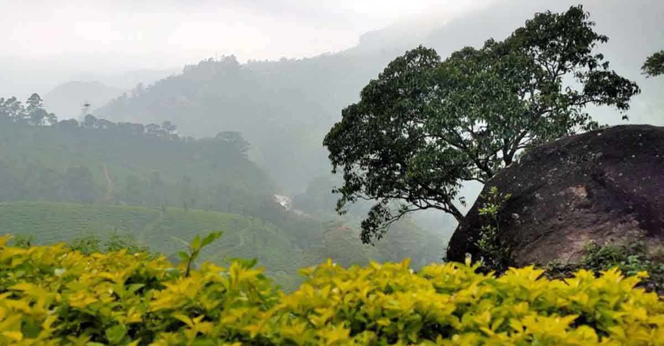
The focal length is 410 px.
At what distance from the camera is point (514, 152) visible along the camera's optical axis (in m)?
13.9

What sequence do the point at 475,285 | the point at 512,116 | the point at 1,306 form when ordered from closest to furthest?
the point at 1,306
the point at 475,285
the point at 512,116

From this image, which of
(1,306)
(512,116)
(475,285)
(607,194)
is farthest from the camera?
(512,116)

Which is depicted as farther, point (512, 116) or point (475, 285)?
point (512, 116)

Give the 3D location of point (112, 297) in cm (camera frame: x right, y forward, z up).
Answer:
(-111, 207, -63)

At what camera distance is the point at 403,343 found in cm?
191

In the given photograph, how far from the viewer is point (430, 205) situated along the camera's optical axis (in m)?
14.4

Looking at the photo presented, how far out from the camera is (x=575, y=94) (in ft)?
45.1

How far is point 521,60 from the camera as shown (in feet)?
43.3

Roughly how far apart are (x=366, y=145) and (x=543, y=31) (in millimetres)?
7054

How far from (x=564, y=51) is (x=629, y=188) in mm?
8554

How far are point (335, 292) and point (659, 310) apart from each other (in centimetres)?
171

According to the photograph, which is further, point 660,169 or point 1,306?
point 660,169

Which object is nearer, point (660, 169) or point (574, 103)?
point (660, 169)

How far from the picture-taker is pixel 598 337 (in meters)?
2.16

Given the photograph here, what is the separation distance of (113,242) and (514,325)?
982 centimetres

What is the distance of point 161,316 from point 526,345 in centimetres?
164

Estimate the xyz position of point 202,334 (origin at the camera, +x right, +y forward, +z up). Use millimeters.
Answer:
(-573, 1813, -714)

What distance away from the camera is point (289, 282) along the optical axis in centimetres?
7238

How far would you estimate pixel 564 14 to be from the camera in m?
13.5

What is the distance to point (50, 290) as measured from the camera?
215cm

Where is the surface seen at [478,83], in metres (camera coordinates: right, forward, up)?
(4.54, 12.63, 2.75)

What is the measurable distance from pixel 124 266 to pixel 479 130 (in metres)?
12.4
